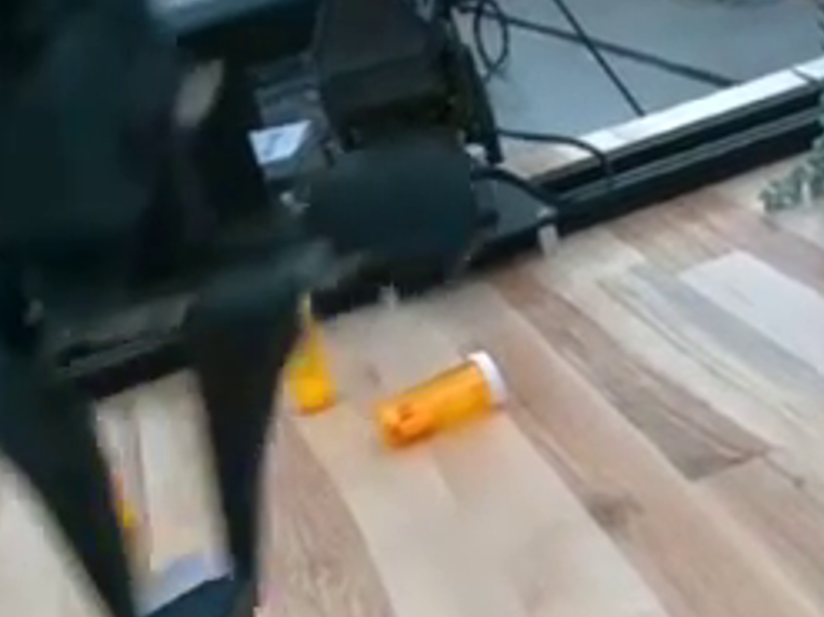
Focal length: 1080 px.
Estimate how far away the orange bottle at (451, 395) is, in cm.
52.8
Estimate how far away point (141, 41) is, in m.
0.221
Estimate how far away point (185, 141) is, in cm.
23.5
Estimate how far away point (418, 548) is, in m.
0.450
